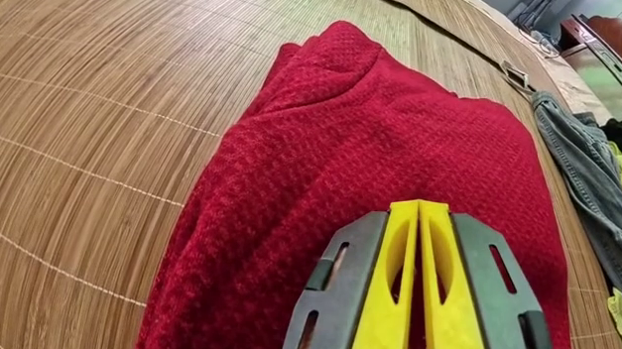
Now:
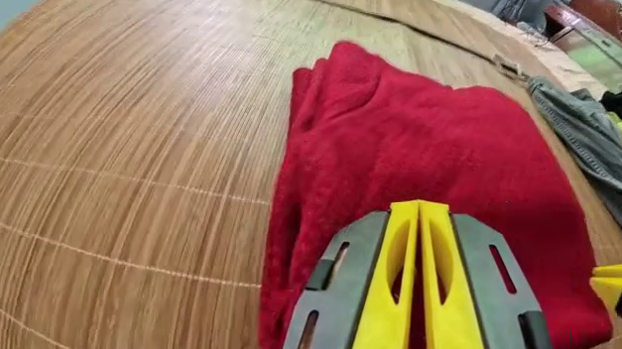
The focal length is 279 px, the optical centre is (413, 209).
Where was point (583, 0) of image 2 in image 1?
[603, 20]
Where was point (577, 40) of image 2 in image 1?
[590, 58]
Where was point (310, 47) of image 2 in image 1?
[303, 22]
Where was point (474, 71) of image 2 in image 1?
[479, 75]
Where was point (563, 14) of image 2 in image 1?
[580, 30]
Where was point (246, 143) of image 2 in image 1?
[202, 130]
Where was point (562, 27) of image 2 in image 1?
[577, 43]
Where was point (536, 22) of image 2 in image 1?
[550, 33]
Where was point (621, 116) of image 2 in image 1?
out of view
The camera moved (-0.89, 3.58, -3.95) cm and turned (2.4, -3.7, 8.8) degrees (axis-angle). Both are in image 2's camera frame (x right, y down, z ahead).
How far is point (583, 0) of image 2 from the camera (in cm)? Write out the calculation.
Same point in image 1: (603, 20)
Lens distortion: too large to triangulate
Depth: about 156.9 cm
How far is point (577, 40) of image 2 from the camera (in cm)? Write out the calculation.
Same point in image 1: (590, 58)
Lens distortion: too large to triangulate
Depth: about 151.5 cm
